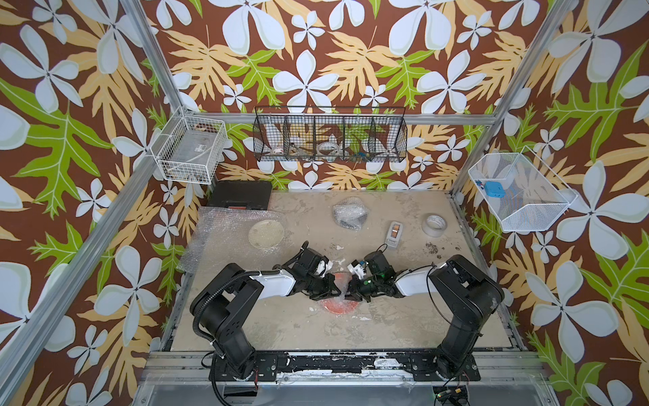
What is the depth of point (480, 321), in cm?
47.9
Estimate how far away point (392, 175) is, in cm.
119.8
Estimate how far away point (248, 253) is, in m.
0.994
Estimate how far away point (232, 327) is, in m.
0.467
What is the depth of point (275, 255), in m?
0.993
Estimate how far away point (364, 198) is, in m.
1.201
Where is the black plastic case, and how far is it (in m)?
(247, 194), 1.210 m
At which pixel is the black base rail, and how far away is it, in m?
(320, 365), 0.765 m
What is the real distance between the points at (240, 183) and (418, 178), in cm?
87.3
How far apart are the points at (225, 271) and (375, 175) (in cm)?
88.1
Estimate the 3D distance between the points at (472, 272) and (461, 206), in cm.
80.9
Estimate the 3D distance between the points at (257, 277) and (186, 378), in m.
0.496
